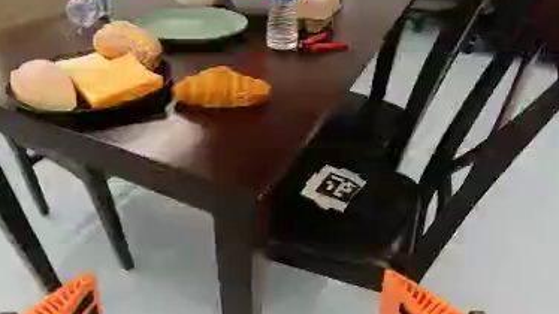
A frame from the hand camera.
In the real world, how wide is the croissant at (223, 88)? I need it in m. 0.060 m
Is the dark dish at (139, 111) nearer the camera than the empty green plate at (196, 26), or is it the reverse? the dark dish
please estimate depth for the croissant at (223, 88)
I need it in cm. 50.7 cm
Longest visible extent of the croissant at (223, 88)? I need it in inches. 5.6 in
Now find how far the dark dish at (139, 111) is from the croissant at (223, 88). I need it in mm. 125 mm
